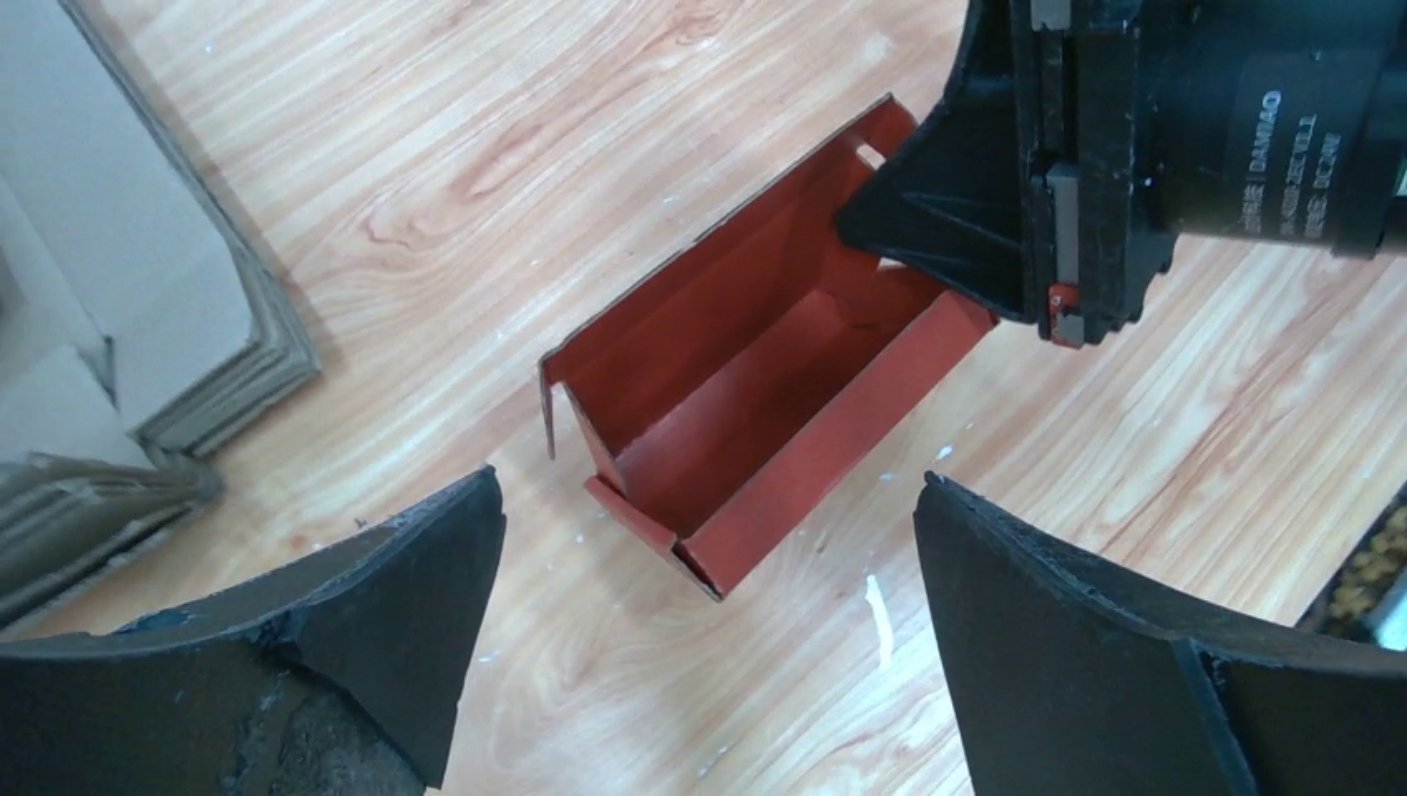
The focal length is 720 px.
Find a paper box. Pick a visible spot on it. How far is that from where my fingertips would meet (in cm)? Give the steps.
Where the fingertips would meet: pixel (709, 488), depth: about 14.9 cm
Paper box: pixel (747, 398), depth: about 28.4 cm
Forward = object depth - fingertip depth = 28.4 - 14.9 = 13.5 cm
Right of the fingertips: about 1.4 cm
Down from the fingertips: about -2.0 cm
Distance = sqrt(forward^2 + right^2 + down^2) = sqrt(13.5^2 + 1.4^2 + (-2.0)^2) = 13.7 cm
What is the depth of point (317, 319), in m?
0.294
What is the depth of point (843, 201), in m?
0.238
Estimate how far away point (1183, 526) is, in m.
0.281
